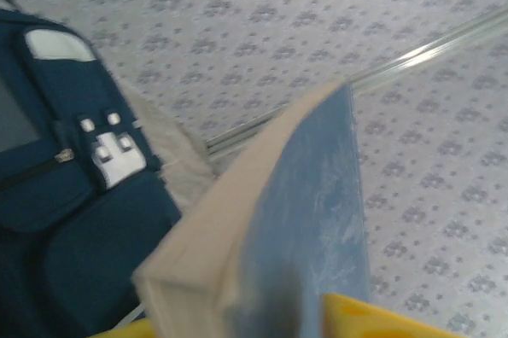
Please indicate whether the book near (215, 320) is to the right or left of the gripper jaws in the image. left
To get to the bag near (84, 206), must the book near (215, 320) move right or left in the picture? left
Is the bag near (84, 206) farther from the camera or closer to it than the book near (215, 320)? farther
